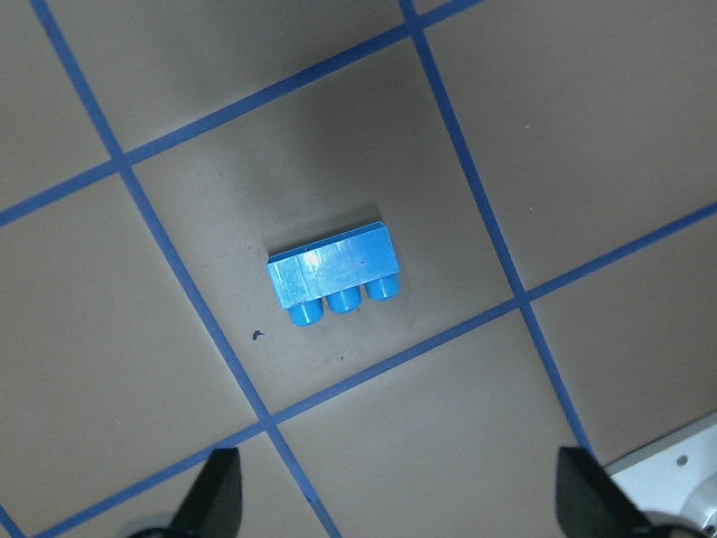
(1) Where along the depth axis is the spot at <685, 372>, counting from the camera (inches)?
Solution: 18.8
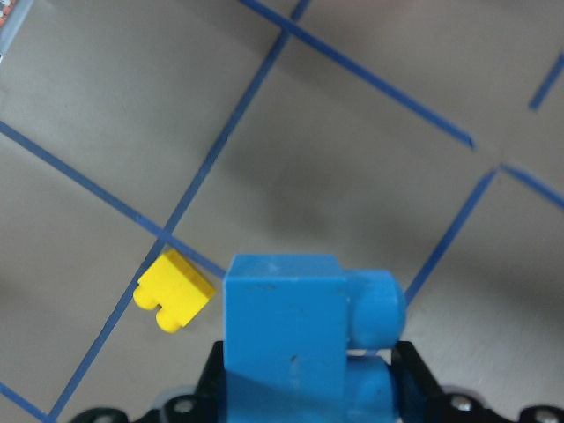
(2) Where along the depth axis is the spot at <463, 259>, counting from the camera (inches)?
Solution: 16.1
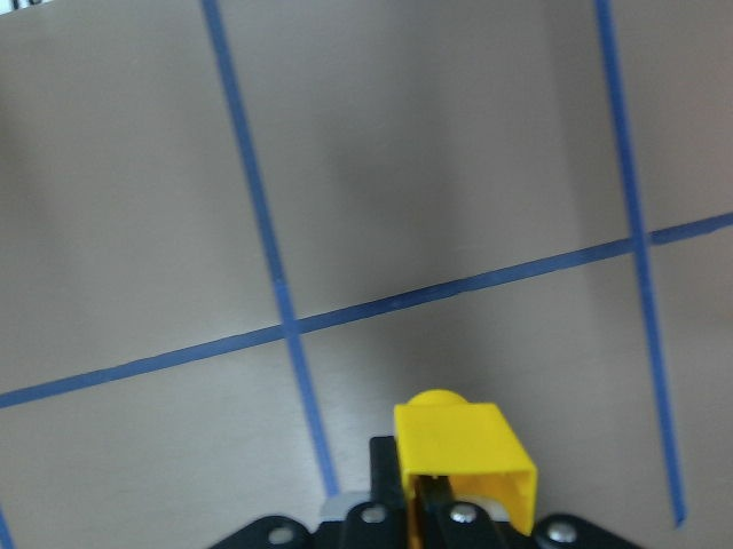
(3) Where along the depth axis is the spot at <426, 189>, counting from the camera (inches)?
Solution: 13.9
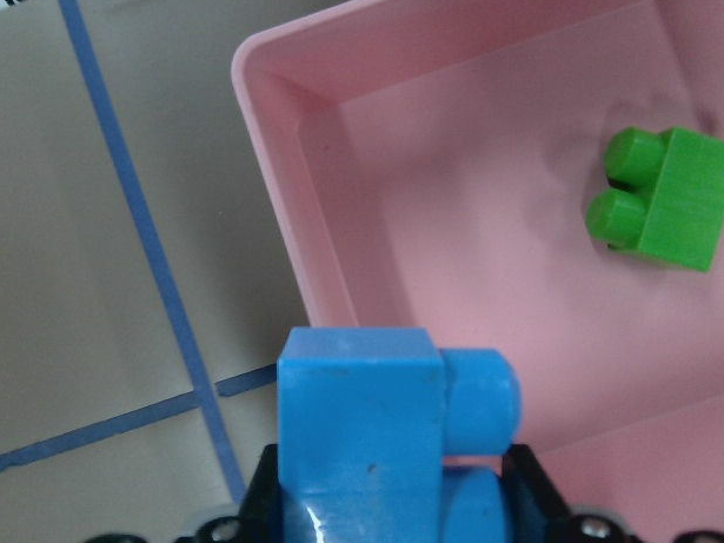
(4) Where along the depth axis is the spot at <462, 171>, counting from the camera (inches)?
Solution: 11.9
